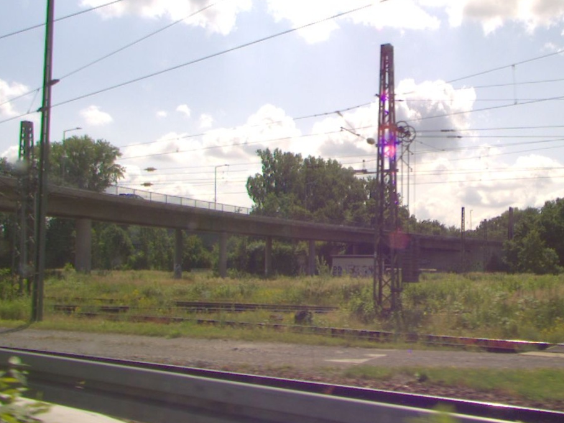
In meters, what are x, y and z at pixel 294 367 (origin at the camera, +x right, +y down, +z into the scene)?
(0.22, 2.48, 10.10)

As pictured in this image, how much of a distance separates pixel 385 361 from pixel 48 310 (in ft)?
45.9

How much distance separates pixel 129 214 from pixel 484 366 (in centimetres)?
6304

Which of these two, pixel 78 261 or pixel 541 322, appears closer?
pixel 541 322

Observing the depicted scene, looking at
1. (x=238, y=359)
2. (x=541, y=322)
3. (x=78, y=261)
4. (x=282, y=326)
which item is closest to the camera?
(x=238, y=359)

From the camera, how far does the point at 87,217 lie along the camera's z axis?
65.1 meters

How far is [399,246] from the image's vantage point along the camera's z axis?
20981 millimetres

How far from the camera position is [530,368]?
9159 millimetres

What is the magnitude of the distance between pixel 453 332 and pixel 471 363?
608 centimetres

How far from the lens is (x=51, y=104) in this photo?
57.2 feet

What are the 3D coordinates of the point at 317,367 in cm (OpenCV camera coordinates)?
(59, 248, 1006)

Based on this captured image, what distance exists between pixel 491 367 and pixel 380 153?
12616 millimetres

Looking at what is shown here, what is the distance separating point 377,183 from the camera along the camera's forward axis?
20991 millimetres

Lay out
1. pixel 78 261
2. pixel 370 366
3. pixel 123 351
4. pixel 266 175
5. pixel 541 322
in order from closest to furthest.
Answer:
1. pixel 370 366
2. pixel 123 351
3. pixel 541 322
4. pixel 266 175
5. pixel 78 261

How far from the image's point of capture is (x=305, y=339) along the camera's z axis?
14.1m

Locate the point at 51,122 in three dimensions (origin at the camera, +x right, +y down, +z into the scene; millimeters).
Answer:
(-6746, -2527, 20246)

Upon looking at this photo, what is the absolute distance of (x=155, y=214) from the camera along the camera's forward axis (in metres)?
72.6

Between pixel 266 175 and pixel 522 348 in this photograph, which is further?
pixel 266 175

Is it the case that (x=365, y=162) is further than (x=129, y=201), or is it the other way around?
(x=129, y=201)

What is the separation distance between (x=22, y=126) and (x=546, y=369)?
3230cm

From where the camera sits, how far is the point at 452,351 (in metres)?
12.2

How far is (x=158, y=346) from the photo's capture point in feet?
43.4

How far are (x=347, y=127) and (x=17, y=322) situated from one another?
35.4ft
